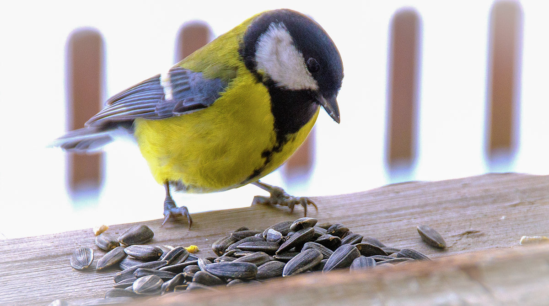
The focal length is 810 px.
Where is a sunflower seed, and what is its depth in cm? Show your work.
Location: (233, 270)
Edge pixels: (205, 269), (257, 271)
Size in the image = sqrt((257 - 205)**2 + (271 - 269)**2) = 52 px
Physical size ~ 1.2 cm
Depth = focal length * physical size / size in the image = 810 * 1.2 / 52 = 18.7 cm
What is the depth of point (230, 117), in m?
0.227
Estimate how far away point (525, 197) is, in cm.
23.5
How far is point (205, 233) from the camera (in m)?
0.221
